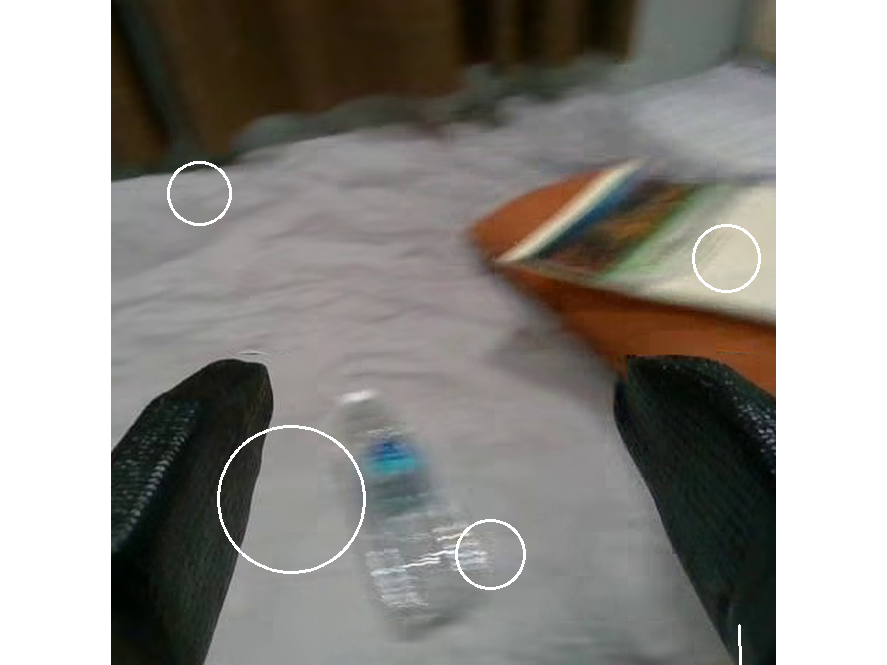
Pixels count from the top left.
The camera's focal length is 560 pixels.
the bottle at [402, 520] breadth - 3.1 in
